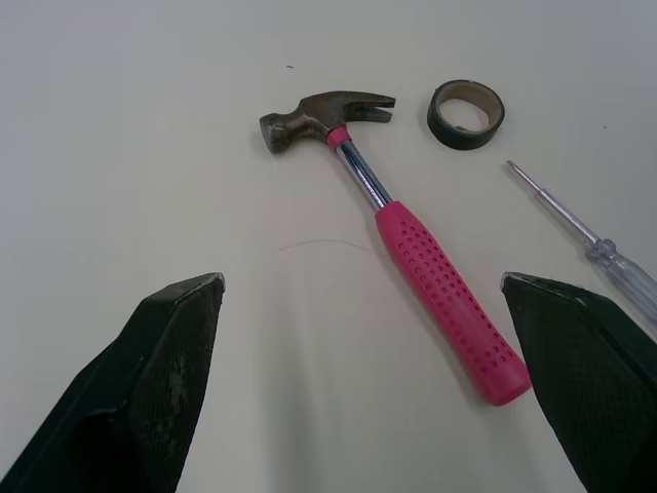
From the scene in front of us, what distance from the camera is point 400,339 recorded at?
0.188 m

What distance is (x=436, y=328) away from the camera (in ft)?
0.619

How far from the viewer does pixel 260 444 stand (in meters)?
0.170

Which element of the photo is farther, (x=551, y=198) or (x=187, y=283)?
(x=551, y=198)

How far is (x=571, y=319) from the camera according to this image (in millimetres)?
74

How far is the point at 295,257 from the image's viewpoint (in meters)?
0.203

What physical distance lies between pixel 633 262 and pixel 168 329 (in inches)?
8.79

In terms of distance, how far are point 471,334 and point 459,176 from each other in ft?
0.306

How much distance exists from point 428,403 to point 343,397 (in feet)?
0.123

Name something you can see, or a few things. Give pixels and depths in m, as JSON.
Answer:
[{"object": "hammer", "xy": [410, 235], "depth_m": 0.189}]

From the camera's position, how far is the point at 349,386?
0.180 m

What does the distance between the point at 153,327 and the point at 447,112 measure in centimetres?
22.0

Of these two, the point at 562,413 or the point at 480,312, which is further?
the point at 480,312

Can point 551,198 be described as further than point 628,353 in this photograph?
Yes

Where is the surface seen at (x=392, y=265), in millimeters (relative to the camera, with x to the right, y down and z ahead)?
(31, 8, 201)

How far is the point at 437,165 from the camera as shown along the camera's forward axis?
227mm

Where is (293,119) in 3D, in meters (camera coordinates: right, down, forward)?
(-0.020, -0.069, 0.215)

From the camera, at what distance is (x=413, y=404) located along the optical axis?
0.580ft
